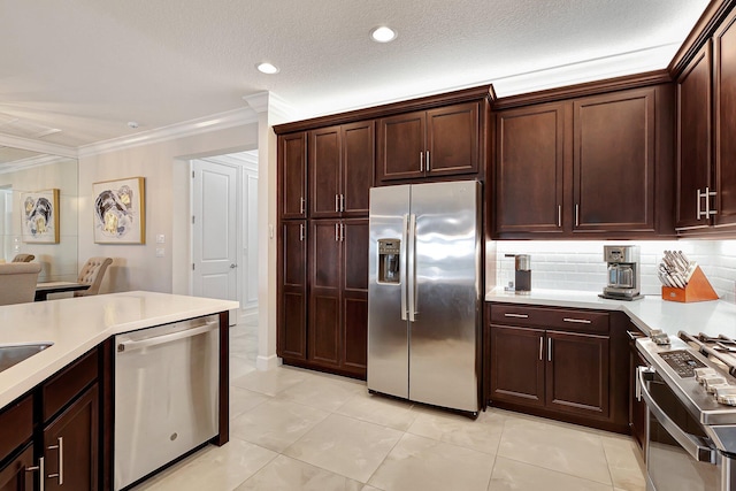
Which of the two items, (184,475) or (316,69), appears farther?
(316,69)

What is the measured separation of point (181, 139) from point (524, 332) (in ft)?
14.7

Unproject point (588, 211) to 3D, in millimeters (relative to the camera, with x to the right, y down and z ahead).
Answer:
(1619, -254, 2596)

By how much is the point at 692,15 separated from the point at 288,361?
4132 mm

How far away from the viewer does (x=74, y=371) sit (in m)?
1.36

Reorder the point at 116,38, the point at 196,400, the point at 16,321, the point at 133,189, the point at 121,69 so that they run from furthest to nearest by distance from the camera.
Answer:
1. the point at 133,189
2. the point at 121,69
3. the point at 116,38
4. the point at 196,400
5. the point at 16,321

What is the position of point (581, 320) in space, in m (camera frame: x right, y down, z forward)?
(1.45, 0.51, 2.40)

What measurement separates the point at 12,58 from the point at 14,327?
8.28 ft

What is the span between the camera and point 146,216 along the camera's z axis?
4844 millimetres

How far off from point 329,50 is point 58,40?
6.38 ft

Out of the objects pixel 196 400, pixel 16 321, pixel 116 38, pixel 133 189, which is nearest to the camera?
pixel 16 321

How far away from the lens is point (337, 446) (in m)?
2.23

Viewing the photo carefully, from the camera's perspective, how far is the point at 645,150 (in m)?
2.45

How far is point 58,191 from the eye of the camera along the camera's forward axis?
545 centimetres

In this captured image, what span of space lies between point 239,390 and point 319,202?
1822 millimetres

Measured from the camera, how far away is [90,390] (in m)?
1.49

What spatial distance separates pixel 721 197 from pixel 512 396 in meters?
1.75

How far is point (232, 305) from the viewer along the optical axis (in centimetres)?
215

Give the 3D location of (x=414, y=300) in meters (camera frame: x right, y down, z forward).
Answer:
(0.36, 0.42, 2.72)

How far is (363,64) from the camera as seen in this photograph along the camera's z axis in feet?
9.46

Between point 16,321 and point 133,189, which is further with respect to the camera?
point 133,189

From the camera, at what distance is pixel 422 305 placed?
2.71m

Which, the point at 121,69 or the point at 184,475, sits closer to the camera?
the point at 184,475
